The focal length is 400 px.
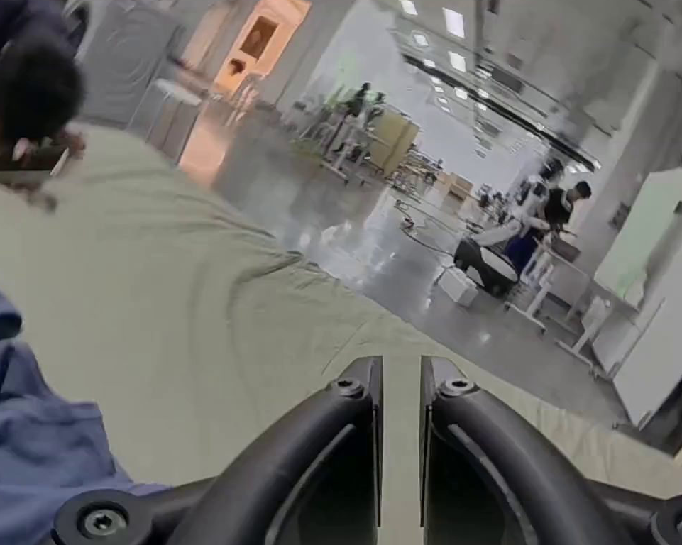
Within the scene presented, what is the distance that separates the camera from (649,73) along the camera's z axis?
14.910ft

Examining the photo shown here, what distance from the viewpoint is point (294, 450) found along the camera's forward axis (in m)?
0.075

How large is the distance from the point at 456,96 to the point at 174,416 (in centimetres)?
728.0

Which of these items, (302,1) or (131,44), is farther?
(302,1)

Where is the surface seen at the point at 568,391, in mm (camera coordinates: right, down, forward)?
(1566, 925, 2537)

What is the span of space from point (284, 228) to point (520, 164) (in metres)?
5.294

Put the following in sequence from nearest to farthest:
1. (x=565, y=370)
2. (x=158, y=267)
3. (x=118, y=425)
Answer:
(x=118, y=425) < (x=158, y=267) < (x=565, y=370)

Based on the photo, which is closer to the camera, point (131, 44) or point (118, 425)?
point (118, 425)

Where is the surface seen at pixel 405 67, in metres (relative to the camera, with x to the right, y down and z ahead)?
(1.098, -3.625, 6.476)

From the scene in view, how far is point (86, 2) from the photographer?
5.866 feet

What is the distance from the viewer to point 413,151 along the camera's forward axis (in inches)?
266.66

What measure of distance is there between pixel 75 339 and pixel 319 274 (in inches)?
24.77

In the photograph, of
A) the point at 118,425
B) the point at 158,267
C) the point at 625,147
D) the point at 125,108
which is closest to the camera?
the point at 118,425

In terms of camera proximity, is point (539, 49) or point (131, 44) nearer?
point (131, 44)

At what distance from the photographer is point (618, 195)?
4.788 meters

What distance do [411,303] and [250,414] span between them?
2.290 metres

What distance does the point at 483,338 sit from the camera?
107.36 inches

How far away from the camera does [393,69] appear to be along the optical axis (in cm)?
645.8

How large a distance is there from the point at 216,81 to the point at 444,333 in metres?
6.593

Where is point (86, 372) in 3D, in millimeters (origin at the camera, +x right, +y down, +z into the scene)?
(-275, 120, 384)

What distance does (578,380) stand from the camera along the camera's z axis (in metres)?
2.869

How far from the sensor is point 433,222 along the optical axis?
5777 millimetres

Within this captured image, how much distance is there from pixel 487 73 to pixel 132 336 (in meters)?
7.442
